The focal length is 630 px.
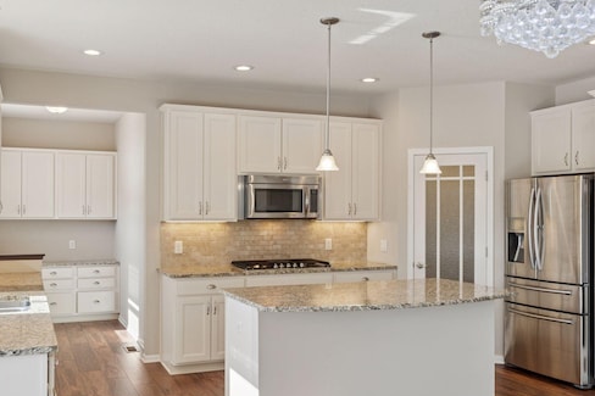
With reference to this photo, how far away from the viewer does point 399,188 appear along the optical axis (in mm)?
6184

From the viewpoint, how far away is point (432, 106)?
19.7 ft

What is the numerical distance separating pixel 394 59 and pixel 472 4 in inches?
50.4

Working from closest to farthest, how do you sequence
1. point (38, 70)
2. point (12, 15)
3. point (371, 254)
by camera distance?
point (12, 15), point (38, 70), point (371, 254)

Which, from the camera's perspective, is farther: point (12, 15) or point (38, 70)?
point (38, 70)

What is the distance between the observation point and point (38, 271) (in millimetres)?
5310

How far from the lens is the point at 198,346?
5.42 m

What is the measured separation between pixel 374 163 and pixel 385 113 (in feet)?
1.68

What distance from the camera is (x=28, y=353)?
8.10 feet

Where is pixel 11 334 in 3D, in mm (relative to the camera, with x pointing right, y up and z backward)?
(-1245, -595, -2740)

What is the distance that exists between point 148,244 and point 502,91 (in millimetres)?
3523

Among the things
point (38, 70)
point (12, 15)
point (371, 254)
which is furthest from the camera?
point (371, 254)

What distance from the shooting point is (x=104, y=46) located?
184 inches

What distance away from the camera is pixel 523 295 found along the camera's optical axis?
17.8ft

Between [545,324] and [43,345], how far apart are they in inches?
163

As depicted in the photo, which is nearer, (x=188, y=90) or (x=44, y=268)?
(x=188, y=90)

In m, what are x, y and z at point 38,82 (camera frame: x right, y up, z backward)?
(-2.21, 0.99, -5.45)

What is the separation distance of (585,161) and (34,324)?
14.5 ft

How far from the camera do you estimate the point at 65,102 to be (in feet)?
18.1

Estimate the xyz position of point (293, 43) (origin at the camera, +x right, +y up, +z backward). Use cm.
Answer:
(-3, 110, -453)

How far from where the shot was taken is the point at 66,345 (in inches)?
258

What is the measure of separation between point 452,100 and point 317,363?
3157mm
